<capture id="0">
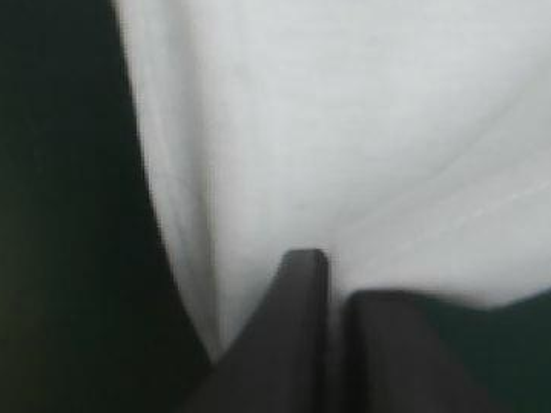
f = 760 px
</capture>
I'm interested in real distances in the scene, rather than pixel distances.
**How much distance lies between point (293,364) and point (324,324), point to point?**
~1.9 cm

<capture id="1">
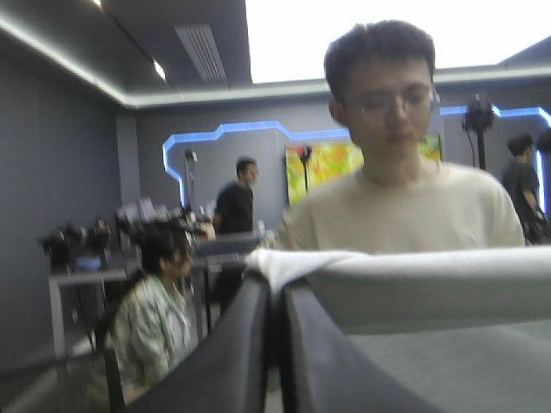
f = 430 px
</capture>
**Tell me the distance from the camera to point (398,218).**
~82.7 cm

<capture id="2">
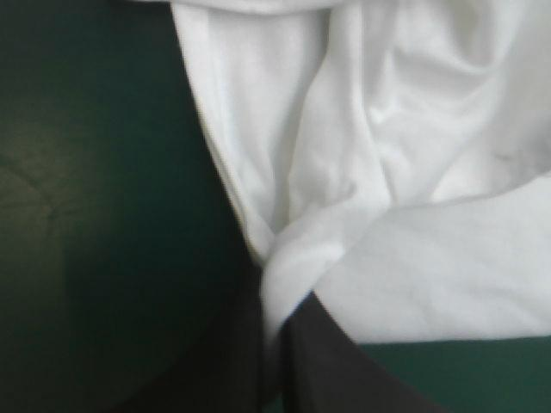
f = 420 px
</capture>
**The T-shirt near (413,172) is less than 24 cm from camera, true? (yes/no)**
yes

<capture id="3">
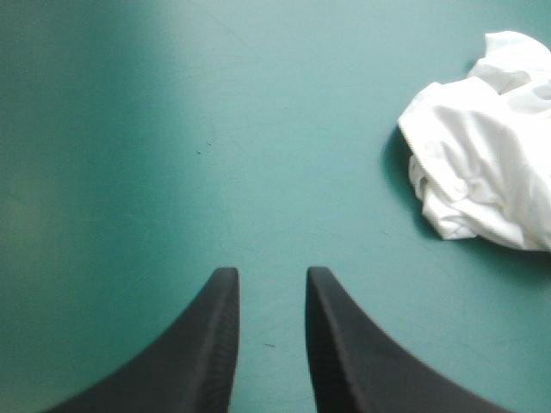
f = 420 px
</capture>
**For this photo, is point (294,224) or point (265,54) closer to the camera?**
point (294,224)

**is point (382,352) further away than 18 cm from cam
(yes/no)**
no

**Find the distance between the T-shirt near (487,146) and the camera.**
~35.5 cm

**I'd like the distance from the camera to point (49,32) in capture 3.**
~45.7 cm

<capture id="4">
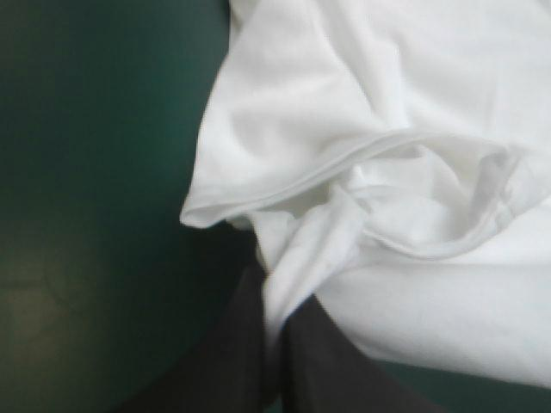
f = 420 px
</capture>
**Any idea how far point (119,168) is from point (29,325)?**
~8.2 cm

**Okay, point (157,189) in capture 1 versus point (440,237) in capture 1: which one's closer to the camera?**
point (440,237) in capture 1

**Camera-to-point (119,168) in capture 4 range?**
~20.8 cm

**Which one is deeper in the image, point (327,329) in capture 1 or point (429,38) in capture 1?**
point (429,38) in capture 1

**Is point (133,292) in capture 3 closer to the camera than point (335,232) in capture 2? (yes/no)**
no

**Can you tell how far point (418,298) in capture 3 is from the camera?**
~33.2 cm

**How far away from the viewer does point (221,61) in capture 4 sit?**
~21.7 cm

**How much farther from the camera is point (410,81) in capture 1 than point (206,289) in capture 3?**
63.6 cm

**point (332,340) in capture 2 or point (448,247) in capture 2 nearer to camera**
point (332,340) in capture 2

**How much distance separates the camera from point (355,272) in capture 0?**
~11.0 cm

